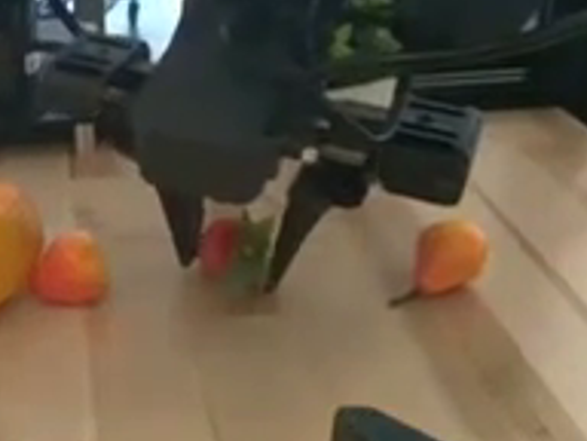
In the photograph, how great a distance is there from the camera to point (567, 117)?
2.186 feet

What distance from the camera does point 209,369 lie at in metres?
0.40

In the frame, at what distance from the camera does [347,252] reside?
1.635 feet

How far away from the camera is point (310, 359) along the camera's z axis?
0.42 m

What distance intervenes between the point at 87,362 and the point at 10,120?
0.24 meters

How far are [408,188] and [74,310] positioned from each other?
155 millimetres

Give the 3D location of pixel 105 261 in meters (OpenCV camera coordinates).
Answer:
(-0.092, 0.020, 0.477)

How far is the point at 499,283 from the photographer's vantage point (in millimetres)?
478

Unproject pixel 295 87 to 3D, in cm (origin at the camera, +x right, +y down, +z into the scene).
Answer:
(-0.1, -4.8, 37.0)

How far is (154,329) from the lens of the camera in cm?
42.9

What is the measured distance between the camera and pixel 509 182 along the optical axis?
579 millimetres

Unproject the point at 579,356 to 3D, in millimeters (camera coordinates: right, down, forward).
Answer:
(112, 56, 430)

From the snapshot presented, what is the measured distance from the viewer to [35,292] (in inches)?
17.36

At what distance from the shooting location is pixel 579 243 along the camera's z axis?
0.52 m
